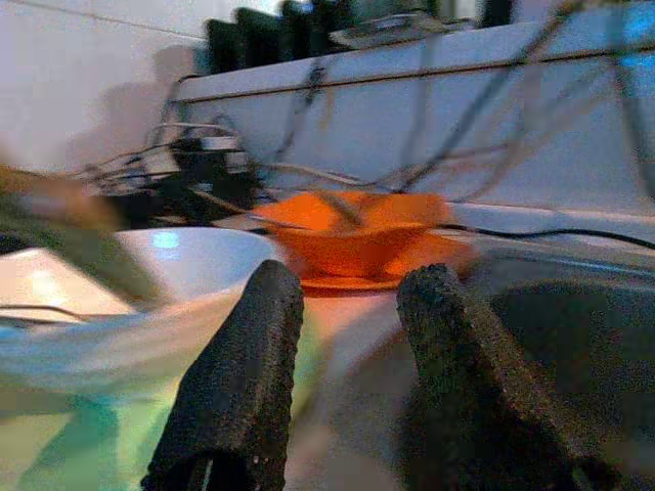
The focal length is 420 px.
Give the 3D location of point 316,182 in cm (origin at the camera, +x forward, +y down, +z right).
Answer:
(63.4, -9.1, -1.7)

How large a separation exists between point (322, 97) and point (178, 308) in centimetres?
49.3

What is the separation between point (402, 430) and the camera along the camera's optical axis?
19.7cm

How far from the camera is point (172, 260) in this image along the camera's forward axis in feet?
0.88

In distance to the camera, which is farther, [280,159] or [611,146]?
[280,159]

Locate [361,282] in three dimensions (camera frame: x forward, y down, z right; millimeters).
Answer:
(352, 35, 29)

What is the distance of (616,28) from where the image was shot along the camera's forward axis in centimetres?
36.5

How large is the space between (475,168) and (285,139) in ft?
1.00

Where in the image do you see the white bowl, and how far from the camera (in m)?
[205, 261], 0.265 m

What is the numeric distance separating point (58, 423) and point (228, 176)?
498 mm

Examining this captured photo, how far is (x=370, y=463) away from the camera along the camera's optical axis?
17.6 centimetres

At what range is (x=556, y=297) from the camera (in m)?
0.35

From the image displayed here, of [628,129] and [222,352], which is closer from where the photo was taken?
[222,352]

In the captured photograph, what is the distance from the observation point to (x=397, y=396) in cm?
22.1

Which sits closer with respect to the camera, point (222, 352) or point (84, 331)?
point (222, 352)

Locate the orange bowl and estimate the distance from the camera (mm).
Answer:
(358, 230), 325 mm

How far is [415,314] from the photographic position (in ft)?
0.32

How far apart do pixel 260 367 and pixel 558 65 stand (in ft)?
1.50

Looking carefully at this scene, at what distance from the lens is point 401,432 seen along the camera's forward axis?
196 mm
